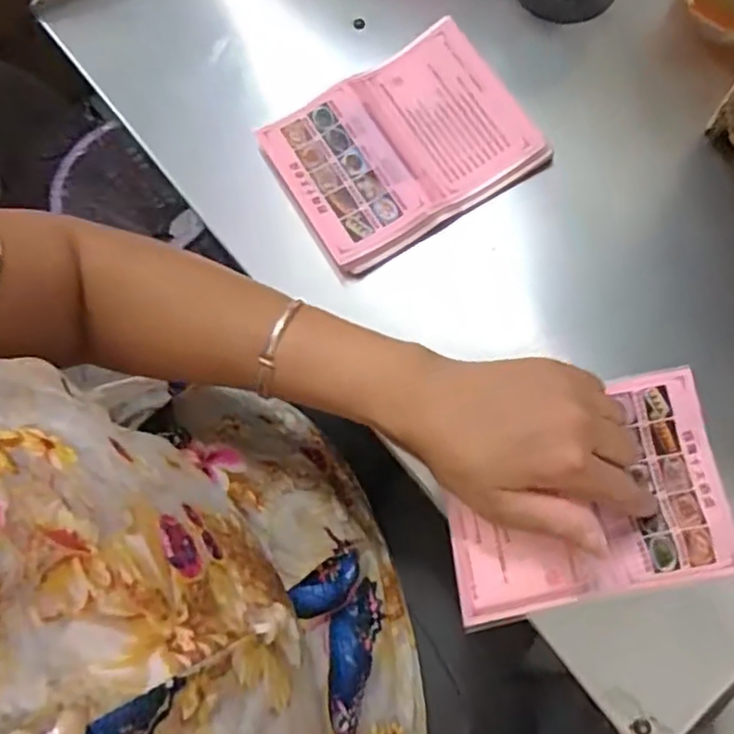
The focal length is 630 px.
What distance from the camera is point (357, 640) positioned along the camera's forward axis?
0.392 meters

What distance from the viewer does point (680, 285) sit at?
0.505m

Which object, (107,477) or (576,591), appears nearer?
(107,477)

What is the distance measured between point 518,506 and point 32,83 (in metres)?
0.971

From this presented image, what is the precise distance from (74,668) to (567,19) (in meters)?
0.493

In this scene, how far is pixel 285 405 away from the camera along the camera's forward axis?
493mm

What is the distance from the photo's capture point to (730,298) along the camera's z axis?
473mm

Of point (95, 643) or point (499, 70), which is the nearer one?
point (95, 643)

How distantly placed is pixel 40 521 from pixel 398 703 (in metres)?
0.265

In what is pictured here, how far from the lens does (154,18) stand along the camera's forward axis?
1.726ft

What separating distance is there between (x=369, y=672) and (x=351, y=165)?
1.039 ft

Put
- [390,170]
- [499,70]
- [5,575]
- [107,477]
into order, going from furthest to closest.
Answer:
[499,70], [390,170], [107,477], [5,575]

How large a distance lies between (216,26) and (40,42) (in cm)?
44.9

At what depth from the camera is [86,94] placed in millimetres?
943

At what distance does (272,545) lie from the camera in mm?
380

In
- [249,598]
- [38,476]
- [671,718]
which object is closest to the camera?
[38,476]

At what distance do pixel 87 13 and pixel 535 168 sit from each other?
400 millimetres

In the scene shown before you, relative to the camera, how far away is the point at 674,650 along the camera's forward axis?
35.1cm

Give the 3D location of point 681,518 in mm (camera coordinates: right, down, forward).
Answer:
(182, 86, 355)

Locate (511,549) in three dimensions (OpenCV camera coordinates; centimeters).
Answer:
(8.2, 10.1, 35.6)

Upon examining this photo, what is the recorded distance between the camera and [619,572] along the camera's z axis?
13.71 inches

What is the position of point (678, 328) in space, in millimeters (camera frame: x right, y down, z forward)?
(277, -34, 530)

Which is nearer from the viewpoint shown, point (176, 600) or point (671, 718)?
point (176, 600)
